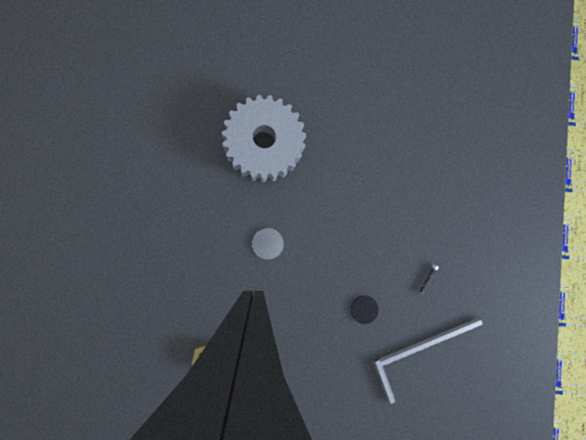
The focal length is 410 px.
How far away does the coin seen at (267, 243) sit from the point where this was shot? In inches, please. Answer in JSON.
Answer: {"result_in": 10.4}
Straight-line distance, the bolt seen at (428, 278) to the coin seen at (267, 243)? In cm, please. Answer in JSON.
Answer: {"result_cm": 10.8}
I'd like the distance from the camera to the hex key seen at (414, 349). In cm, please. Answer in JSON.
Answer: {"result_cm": 26.9}
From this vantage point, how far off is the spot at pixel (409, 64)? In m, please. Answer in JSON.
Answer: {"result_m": 0.277}
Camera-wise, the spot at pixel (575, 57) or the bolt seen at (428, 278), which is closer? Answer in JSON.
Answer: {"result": "bolt seen at (428, 278)"}
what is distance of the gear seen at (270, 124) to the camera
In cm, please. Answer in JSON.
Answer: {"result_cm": 24.9}
